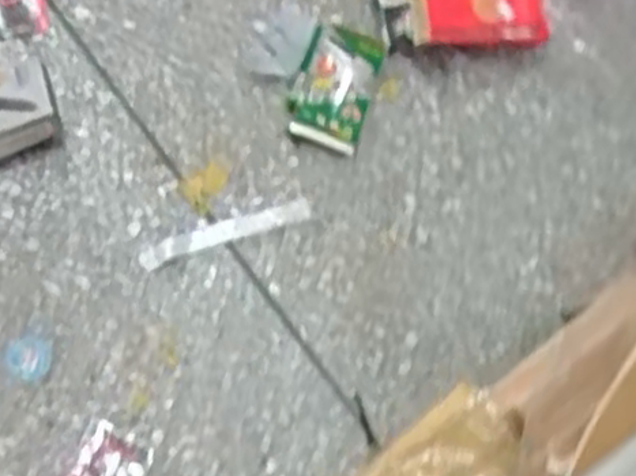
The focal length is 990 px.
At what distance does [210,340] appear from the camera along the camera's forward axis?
3.383ft

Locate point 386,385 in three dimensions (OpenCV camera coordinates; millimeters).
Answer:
(69, 153, 1039)

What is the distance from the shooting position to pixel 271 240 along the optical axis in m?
1.065

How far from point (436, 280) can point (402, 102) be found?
0.669 feet

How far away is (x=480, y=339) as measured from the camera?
1.052 meters

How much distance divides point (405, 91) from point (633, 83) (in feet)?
0.862

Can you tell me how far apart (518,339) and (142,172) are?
0.431 m

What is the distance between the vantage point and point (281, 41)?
1.130 meters

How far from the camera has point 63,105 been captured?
1050 millimetres

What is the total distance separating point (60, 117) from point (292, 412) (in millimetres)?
398

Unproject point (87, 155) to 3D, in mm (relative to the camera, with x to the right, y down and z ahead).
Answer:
(-248, -89, 1050)

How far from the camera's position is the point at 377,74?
1.128 meters

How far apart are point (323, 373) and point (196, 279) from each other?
0.164m

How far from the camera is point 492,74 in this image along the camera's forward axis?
44.92 inches

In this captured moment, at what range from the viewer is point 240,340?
1.036 metres

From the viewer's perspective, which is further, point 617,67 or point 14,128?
point 617,67

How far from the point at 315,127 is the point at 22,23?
34.2 cm

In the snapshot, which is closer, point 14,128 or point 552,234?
point 14,128

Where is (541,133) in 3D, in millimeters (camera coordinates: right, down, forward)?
(251, -118, 1149)

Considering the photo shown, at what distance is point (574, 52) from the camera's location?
1.160m

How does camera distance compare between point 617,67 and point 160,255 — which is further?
point 617,67
